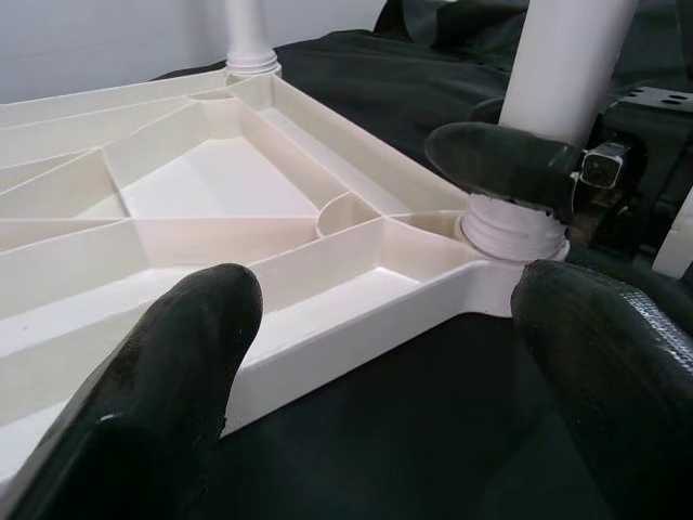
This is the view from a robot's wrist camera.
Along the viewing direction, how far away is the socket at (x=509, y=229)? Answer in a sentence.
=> Along the camera's viewing axis, the socket at (x=509, y=229) is 19.1 cm out.
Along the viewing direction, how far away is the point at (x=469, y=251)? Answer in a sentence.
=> Along the camera's viewing axis, the point at (x=469, y=251) is 20.5 cm out.
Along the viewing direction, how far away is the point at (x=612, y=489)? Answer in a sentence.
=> Along the camera's viewing axis, the point at (x=612, y=489) is 6.8 cm out.
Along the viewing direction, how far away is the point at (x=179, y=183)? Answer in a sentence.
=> Along the camera's viewing axis, the point at (x=179, y=183) is 29.7 cm out.
